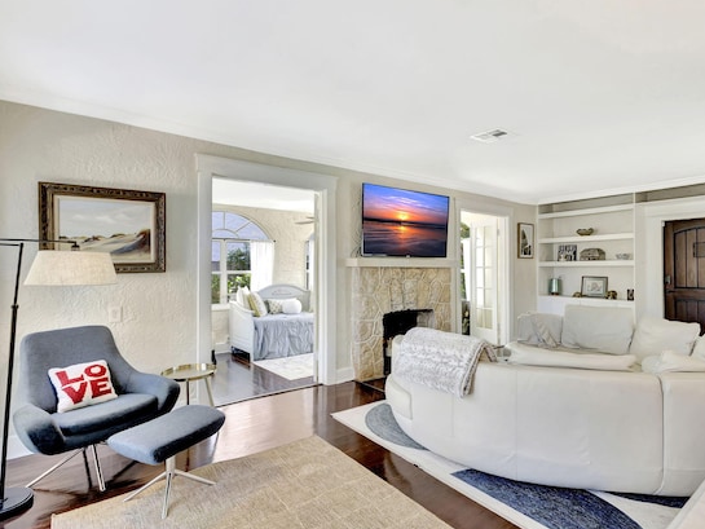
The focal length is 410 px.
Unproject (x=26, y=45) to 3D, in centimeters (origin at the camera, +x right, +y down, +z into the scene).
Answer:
(-177, -118, 225)

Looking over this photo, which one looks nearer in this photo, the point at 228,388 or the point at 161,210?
the point at 161,210

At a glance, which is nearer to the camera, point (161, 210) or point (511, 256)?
point (161, 210)

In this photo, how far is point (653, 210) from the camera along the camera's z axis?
578 centimetres

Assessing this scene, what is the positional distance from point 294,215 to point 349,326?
12.2 feet

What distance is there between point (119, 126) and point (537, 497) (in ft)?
12.5

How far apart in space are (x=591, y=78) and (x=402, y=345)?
209 centimetres

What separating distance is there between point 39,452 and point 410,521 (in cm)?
195

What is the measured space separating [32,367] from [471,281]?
616 centimetres

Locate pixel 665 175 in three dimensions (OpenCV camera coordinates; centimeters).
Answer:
(391, -111, 518)

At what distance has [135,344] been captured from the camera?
3.31 meters

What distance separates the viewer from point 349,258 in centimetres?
466

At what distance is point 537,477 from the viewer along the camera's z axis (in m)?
2.35

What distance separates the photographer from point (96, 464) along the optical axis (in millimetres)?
2456

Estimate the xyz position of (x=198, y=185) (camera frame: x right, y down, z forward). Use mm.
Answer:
(-1338, -685, 3603)

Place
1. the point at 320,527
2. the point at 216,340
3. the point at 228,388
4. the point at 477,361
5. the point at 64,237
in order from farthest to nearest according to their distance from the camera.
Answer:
1. the point at 216,340
2. the point at 228,388
3. the point at 64,237
4. the point at 477,361
5. the point at 320,527

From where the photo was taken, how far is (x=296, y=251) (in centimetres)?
781

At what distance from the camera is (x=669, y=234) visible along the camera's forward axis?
18.9 feet

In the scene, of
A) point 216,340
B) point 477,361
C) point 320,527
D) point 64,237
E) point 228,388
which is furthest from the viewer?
point 216,340

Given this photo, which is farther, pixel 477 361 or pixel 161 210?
pixel 161 210

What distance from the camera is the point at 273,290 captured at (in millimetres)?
7281

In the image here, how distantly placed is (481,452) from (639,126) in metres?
2.91

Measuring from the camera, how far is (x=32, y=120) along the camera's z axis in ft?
9.50
